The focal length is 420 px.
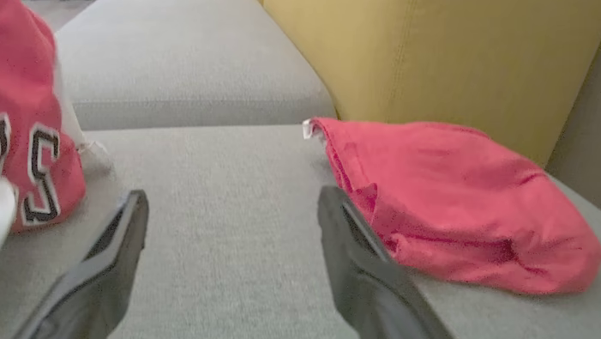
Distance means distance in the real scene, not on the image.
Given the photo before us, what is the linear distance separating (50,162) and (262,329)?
173 millimetres

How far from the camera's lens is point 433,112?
0.617 meters

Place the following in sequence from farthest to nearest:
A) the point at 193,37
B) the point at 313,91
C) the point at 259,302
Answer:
1. the point at 193,37
2. the point at 313,91
3. the point at 259,302

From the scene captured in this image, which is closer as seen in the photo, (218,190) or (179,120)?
(218,190)

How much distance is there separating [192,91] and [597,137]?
0.580 metres

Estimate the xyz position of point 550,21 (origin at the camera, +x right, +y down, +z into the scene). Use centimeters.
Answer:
(31.2, -18.7, 58.4)

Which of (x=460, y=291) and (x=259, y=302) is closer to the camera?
(x=259, y=302)

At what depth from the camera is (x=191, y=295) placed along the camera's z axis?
0.230m

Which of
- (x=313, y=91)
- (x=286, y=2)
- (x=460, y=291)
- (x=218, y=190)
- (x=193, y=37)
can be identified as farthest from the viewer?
(x=286, y=2)

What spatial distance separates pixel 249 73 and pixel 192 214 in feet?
1.378

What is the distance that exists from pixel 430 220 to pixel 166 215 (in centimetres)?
17.2

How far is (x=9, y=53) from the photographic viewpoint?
0.768ft

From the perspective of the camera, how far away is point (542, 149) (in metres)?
0.695

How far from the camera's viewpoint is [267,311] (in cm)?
22.9

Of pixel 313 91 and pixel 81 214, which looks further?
pixel 313 91

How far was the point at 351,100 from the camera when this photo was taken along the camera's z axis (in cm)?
69.2

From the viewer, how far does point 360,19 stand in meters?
0.654

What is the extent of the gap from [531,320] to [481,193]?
84 mm

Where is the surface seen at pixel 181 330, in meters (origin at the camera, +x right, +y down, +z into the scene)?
(-0.061, 0.083, 0.210)

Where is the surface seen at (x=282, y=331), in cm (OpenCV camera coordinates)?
(-1.0, 8.4, 22.0)

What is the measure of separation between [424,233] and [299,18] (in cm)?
81.4

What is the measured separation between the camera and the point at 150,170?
1.140 feet

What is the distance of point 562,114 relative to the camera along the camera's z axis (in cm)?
67.0
